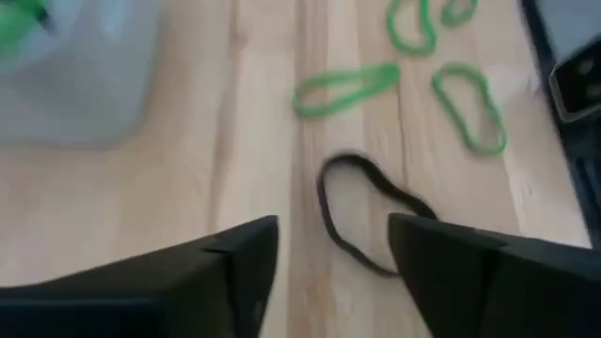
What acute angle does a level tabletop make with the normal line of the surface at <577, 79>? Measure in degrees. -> 6 degrees.
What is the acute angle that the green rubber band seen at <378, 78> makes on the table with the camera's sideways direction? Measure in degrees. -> 25 degrees.
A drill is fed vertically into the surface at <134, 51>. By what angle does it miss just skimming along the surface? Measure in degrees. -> 5 degrees.
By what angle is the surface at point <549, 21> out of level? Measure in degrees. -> 0 degrees.
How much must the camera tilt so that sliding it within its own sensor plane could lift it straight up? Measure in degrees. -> 70 degrees.
